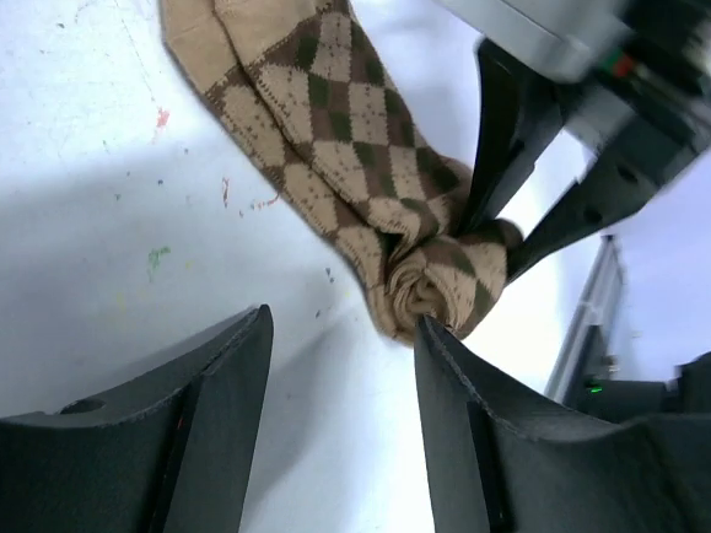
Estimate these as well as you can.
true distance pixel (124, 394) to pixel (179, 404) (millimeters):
11
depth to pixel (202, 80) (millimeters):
145
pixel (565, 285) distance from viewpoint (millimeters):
429
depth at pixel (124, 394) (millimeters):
81
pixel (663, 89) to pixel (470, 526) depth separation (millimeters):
57
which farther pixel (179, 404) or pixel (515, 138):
pixel (515, 138)
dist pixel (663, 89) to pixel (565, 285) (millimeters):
324
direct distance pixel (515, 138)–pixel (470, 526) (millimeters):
141
